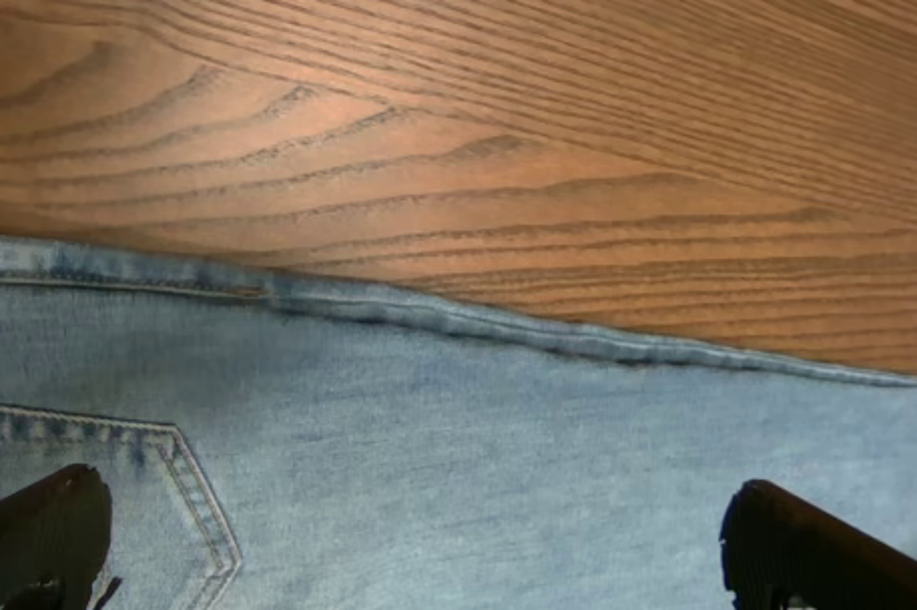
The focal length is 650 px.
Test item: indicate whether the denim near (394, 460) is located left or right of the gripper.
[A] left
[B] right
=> A
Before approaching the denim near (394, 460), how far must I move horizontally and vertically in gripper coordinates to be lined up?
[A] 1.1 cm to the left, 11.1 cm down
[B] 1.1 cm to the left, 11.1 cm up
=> A
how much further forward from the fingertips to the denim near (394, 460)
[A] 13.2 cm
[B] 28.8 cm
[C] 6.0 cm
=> A
